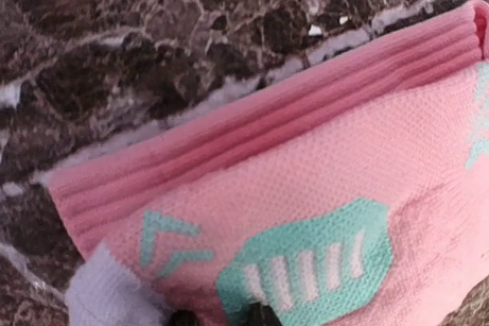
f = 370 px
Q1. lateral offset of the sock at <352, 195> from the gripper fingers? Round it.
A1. Right: 3 centimeters.

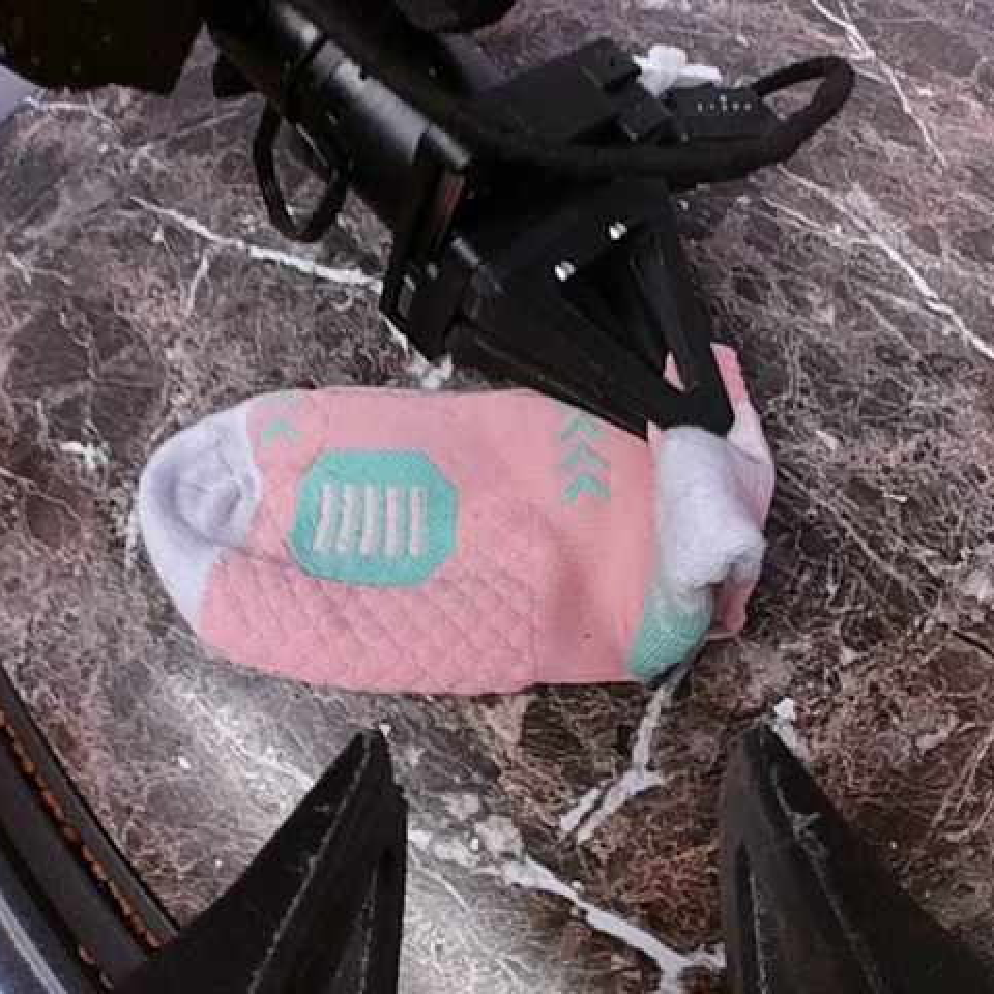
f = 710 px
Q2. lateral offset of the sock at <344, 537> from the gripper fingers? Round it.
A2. Left: 6 centimeters.

